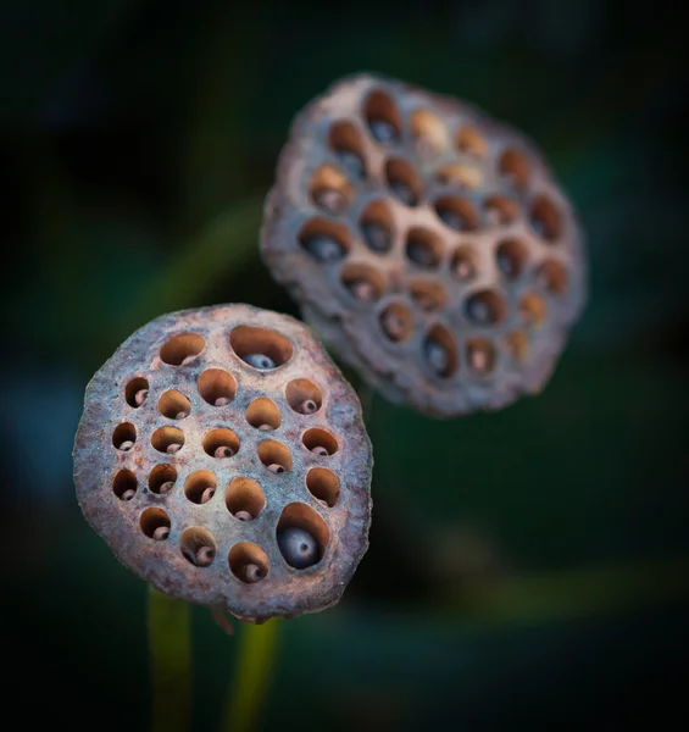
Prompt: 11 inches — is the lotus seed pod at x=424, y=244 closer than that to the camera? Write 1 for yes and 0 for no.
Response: 0

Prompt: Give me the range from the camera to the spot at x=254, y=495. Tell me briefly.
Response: The spot at x=254, y=495 is at a depth of 11.9 inches.

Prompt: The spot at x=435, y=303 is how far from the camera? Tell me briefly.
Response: Seen from the camera, the spot at x=435, y=303 lies at a depth of 15.0 inches.

